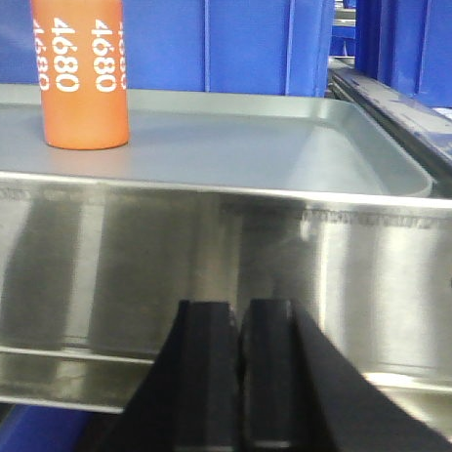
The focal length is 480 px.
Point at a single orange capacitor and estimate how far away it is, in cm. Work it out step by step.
Position in the image: (81, 66)
Endpoints: (38, 69), (125, 65)
Size in the image = sqrt((125 - 38)^2 + (69 - 65)^2) = 87 px
Actual size ≈ 4.5 cm
Depth = focal length * actual size / size in the image = 480 * 4.5 / 87 = 24.8 cm
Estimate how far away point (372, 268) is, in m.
0.171
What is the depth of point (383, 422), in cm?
6.8
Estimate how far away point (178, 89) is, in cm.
41.8
